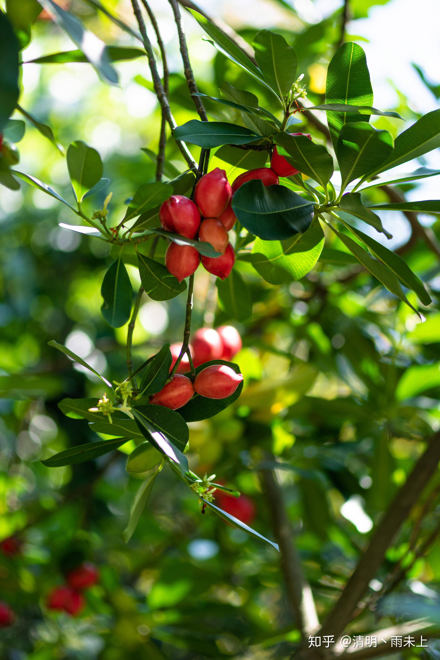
1. length the cluster of red fruit seen at x=212, y=217 please
Tell me briefly.
14.5 centimeters.
2. I'd like to know the width of the red fruit seen at x=217, y=381. Tell me briefly.
My estimate is 2.8 centimeters.
3. How far does the red fruit seen at x=217, y=381 extend at its longest? Tell me briefly.
4.0 centimeters.
